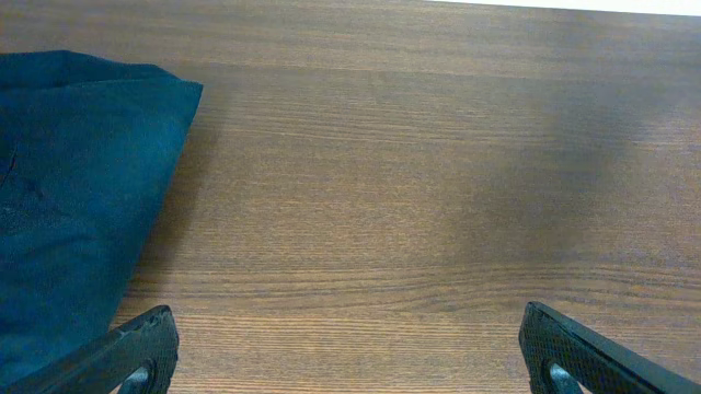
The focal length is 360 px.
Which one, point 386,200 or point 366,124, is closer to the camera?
point 386,200

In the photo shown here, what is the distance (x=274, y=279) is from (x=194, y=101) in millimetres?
183

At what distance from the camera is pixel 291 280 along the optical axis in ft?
0.957

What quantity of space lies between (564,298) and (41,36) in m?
0.624

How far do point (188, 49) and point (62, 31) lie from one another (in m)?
0.155

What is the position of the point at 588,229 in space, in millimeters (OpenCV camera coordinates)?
(223, 30, 333)

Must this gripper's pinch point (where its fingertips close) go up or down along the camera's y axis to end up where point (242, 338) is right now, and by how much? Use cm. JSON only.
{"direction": "down", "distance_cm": 7.3}

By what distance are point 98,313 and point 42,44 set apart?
0.359 meters

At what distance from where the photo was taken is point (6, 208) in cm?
26.7

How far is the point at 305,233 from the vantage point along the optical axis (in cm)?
31.3

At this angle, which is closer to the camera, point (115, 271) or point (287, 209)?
point (115, 271)

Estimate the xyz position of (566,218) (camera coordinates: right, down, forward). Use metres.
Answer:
(0.204, 0.019, 0.337)

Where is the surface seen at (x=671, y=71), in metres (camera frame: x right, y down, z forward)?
(0.411, -0.163, 0.453)

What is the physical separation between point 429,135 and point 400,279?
162 mm

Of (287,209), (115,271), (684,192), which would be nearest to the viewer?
(115,271)

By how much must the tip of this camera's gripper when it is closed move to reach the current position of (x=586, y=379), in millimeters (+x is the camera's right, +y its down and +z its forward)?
(48, 3, -25)

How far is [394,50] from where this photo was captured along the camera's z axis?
17.32 inches

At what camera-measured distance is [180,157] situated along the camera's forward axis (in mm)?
345

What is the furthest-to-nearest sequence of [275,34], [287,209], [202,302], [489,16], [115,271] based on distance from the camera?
1. [489,16]
2. [275,34]
3. [287,209]
4. [202,302]
5. [115,271]

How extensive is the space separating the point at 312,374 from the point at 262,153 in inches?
8.11

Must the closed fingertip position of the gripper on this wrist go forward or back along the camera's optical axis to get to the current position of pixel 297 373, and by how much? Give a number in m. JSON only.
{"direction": "forward", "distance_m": 0.163}

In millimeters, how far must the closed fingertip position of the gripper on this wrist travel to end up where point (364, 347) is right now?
193

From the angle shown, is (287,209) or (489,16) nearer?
(287,209)

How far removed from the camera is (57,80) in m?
0.337

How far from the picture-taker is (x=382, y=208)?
1.083ft

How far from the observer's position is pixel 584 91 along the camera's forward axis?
0.425 metres

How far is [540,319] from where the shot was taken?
86 millimetres
